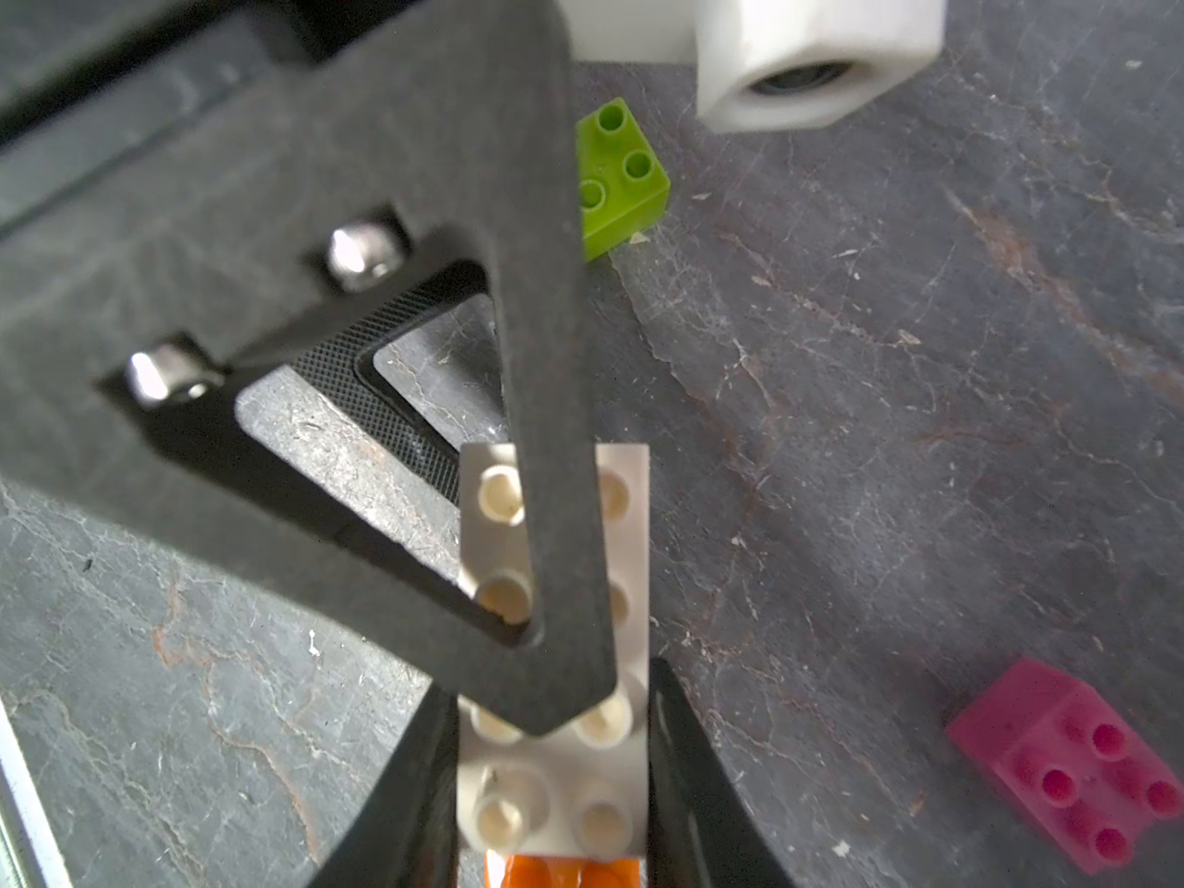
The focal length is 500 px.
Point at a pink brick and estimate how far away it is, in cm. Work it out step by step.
Location: (1071, 768)
Endpoints: (1025, 808), (1118, 715)
Size in the image = √((1118 - 1025)² + (808 - 715)²) = 132 px
Actual size ≈ 3.2 cm
Distance from the camera = focal length · actual size / size in the image = 500 · 3.2 / 132 = 12.1 cm
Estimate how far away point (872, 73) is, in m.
0.072
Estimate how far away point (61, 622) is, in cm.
18.1
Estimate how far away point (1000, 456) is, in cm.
15.0
